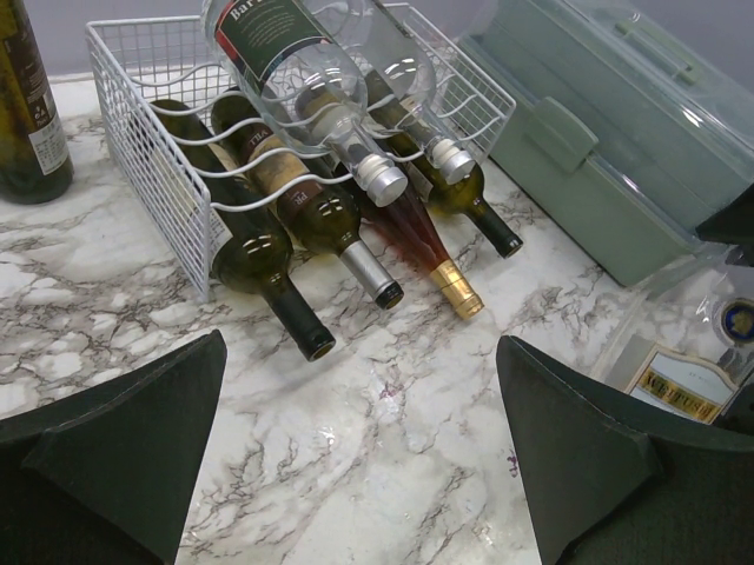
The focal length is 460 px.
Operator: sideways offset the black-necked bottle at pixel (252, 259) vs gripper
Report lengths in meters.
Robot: 0.101 m left
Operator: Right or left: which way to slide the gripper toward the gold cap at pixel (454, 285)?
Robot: right
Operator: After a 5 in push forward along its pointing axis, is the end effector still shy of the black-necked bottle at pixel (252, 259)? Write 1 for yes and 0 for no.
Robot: 1
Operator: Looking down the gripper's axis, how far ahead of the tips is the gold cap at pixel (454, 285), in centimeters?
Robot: 23.5 cm
